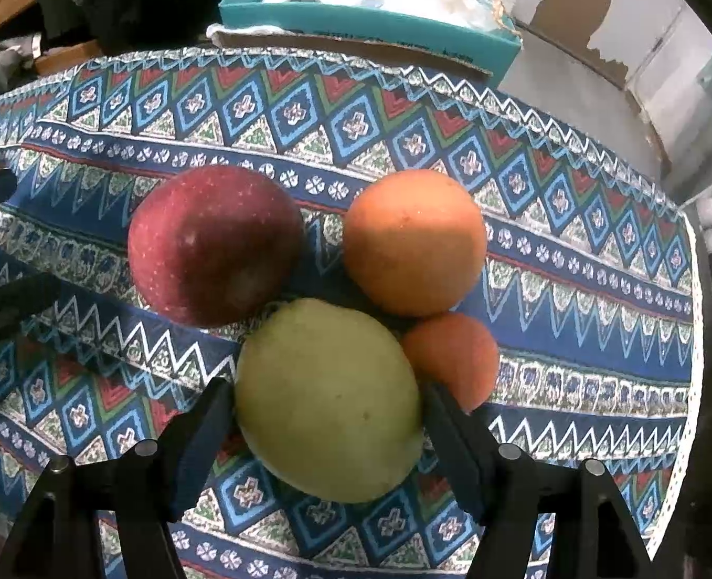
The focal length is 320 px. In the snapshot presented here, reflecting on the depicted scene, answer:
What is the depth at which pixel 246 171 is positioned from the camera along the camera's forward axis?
11.4 cm

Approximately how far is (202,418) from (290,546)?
96 mm

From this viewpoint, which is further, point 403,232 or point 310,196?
point 310,196

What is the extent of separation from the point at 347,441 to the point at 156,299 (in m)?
0.08

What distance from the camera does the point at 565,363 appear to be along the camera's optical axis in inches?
6.40

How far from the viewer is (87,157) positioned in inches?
5.95

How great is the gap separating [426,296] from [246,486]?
12.1cm

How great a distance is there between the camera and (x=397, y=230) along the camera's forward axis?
0.391 feet

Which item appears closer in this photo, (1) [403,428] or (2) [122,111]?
(1) [403,428]

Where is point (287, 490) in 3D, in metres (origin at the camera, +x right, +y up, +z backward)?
(-0.031, -0.096, -0.131)

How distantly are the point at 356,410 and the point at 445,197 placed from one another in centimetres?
8.5

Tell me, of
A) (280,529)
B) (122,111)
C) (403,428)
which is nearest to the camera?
(403,428)

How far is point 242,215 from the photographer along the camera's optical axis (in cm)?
10.2

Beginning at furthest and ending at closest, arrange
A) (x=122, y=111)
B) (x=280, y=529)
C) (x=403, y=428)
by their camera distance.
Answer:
(x=122, y=111) → (x=280, y=529) → (x=403, y=428)

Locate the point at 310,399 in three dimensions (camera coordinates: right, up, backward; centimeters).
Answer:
(-1.4, -3.4, -9.5)

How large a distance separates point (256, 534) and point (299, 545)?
0.071ft

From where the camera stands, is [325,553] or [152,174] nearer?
[325,553]

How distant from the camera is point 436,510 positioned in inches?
5.31

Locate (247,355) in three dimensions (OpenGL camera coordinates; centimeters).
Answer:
(-3.9, -2.4, -11.1)

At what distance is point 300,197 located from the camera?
169mm

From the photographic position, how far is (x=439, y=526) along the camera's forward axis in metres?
0.13

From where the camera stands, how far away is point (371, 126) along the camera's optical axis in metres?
0.17

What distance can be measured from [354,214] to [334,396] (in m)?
0.07
